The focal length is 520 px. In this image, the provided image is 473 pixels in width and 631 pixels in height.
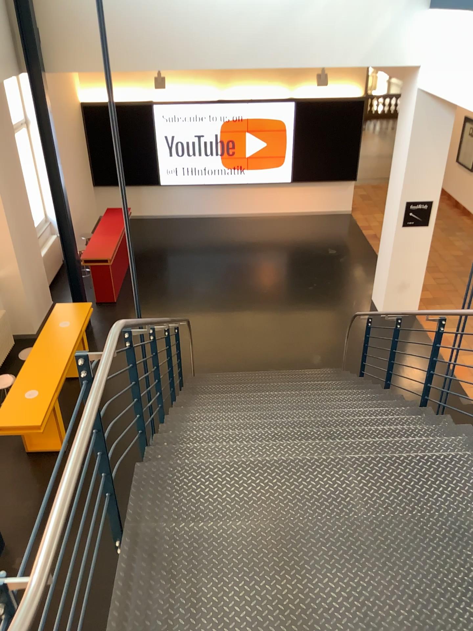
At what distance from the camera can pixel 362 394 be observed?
4.86 meters

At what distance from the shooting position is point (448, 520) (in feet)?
8.13

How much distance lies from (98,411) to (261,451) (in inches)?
41.6

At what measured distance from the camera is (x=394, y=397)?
4.80 metres

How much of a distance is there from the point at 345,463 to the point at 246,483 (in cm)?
57

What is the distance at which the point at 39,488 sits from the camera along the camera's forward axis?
169cm

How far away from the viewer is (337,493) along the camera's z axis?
2629 millimetres

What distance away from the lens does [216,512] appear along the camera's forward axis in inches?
99.2

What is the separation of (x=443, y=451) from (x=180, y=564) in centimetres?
156

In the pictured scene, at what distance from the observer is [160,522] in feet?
8.14

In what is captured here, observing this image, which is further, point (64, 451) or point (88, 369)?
point (88, 369)

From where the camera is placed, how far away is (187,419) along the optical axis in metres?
3.76

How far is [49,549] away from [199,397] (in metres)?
3.25

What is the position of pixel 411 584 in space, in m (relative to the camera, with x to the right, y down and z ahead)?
(0.75, 1.17, 2.21)

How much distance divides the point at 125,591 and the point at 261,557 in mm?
595

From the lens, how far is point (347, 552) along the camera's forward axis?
2340 mm

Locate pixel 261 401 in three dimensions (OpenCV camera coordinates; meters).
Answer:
(0.22, 0.78, 4.40)

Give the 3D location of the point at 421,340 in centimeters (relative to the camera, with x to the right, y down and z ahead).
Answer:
(172, 29, 484)

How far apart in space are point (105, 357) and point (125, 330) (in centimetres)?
99
